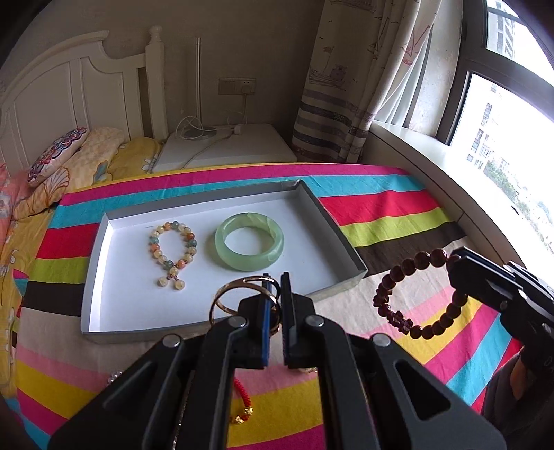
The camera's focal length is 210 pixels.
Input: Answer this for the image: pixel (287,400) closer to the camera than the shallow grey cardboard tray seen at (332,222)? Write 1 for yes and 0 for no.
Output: 1
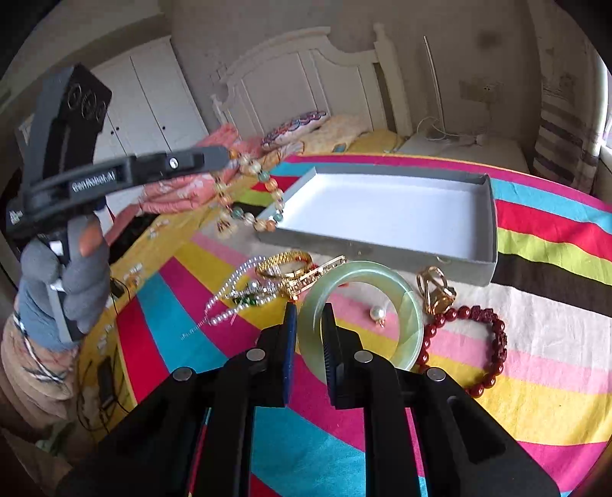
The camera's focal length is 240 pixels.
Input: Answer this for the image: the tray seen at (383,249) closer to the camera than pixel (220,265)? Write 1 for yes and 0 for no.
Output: 1
